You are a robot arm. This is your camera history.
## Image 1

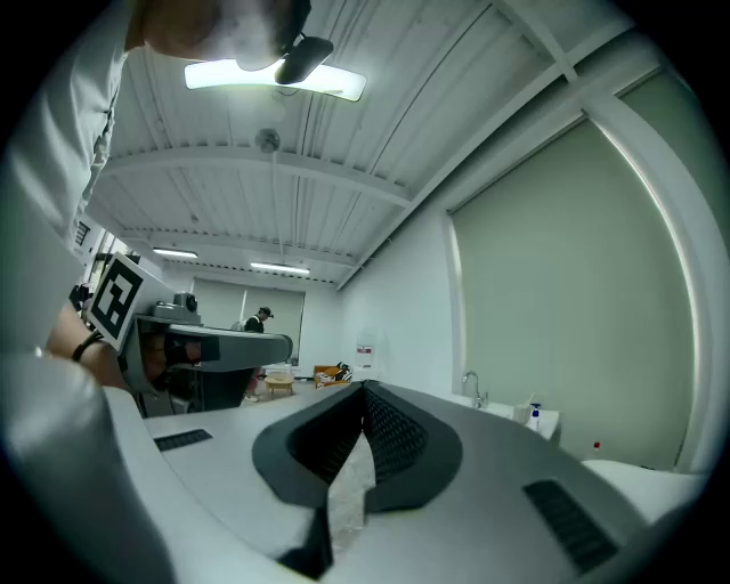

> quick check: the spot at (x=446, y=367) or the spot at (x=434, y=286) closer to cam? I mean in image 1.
The spot at (x=446, y=367)
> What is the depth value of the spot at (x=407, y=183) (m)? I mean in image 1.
1.80 meters
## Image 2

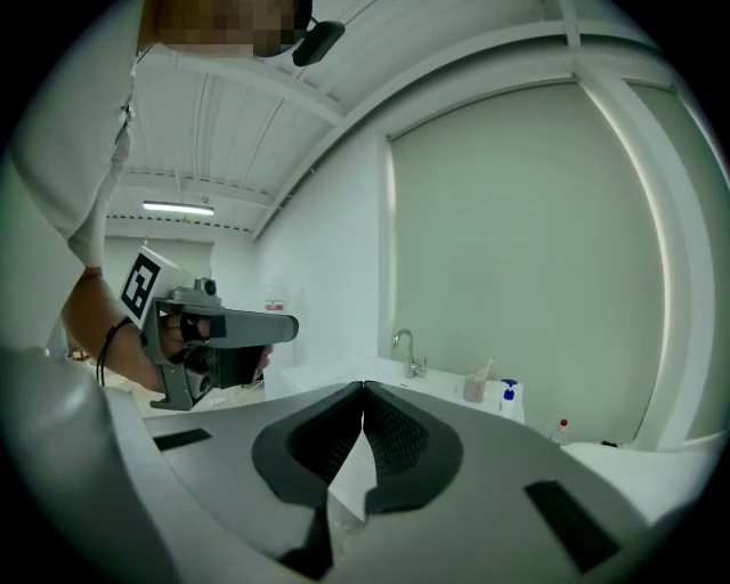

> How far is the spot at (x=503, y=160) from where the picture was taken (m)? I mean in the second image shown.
0.69 meters
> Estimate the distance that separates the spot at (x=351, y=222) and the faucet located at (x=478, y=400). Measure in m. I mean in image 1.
2.65 meters
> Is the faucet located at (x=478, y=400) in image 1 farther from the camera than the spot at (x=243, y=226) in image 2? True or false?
False
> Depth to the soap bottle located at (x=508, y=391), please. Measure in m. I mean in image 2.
0.38 meters
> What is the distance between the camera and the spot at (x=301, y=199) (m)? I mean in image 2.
2.09 meters
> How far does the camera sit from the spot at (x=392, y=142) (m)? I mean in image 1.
1.33 meters
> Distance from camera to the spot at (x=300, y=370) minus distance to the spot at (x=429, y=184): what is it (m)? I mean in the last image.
-0.14 meters
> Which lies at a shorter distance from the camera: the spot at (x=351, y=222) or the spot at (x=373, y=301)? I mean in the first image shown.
The spot at (x=351, y=222)
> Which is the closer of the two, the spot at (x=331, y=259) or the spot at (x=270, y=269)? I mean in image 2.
The spot at (x=331, y=259)
